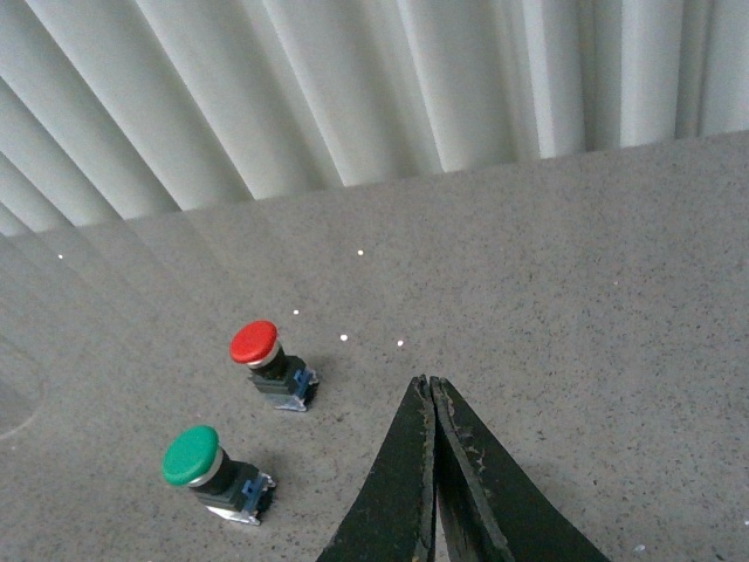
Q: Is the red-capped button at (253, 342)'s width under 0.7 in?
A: No
